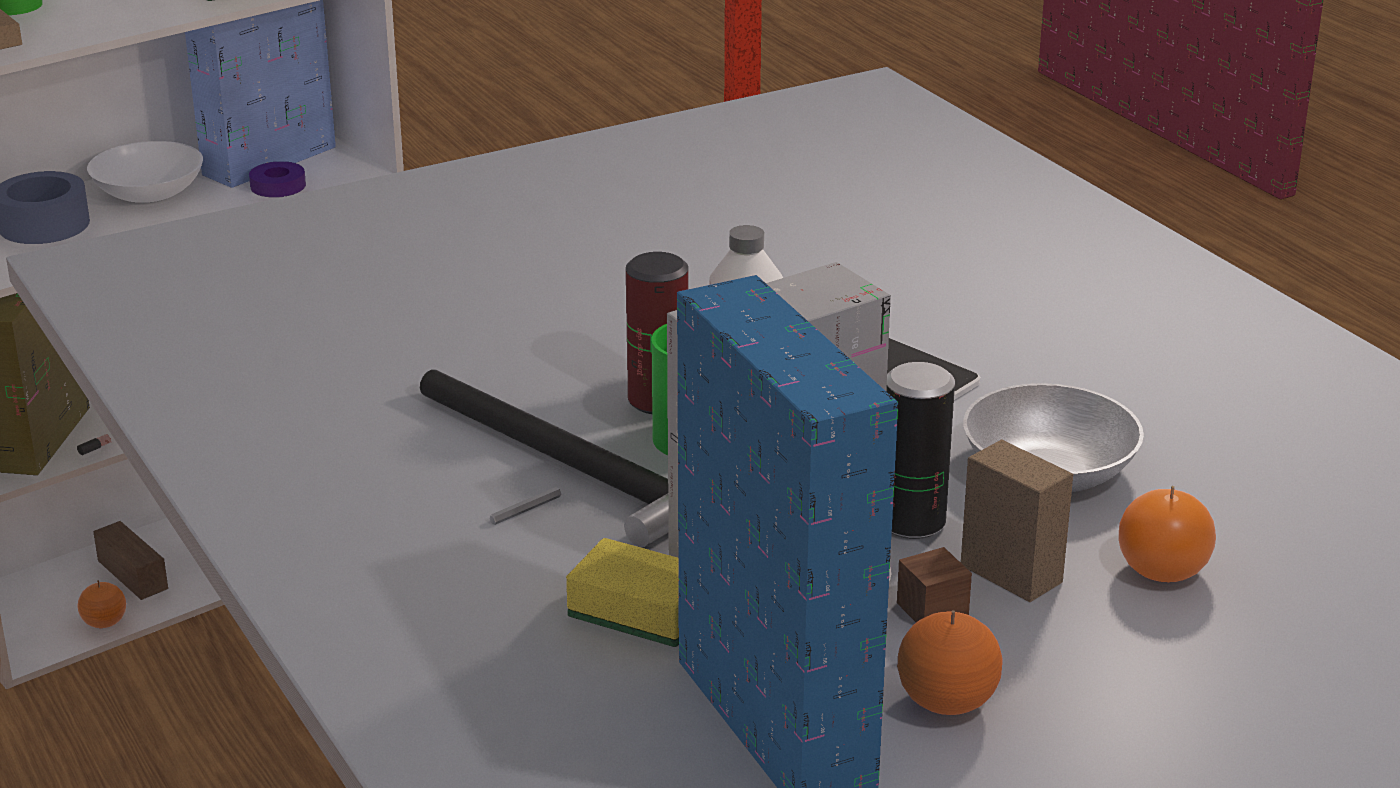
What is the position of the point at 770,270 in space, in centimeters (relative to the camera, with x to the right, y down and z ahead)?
(6.0, -10.6, 191.5)

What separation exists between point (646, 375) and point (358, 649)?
1.304 ft

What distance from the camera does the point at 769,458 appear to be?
1.387 m

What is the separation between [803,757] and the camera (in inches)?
56.80

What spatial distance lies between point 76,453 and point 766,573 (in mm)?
1577

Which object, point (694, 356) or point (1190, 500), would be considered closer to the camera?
point (694, 356)

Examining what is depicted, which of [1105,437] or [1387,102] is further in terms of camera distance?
[1387,102]

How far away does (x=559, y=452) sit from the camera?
184.2 centimetres

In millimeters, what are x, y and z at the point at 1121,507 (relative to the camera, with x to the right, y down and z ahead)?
(339, 91, 1798)

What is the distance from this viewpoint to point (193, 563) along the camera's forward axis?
9.971ft

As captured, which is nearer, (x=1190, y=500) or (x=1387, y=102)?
(x=1190, y=500)

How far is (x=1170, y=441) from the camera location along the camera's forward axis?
6.194 feet

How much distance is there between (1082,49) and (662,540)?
296.2 centimetres

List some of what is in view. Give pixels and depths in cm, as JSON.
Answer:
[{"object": "box", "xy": [783, 533], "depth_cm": 139.2}, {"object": "bowl", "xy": [1059, 428], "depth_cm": 188.1}]

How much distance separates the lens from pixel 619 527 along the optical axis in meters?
1.771

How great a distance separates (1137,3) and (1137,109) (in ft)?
0.689

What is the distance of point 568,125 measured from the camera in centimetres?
439.8

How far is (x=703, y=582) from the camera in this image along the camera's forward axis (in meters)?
1.536
